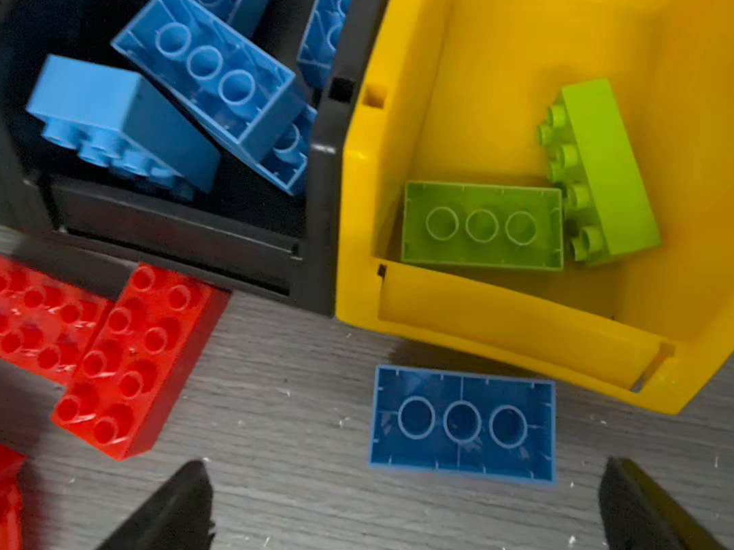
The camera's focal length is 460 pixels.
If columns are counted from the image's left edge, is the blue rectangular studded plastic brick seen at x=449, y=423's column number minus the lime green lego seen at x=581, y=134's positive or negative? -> Negative
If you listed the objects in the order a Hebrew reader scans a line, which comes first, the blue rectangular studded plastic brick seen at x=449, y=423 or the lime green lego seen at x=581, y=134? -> The lime green lego
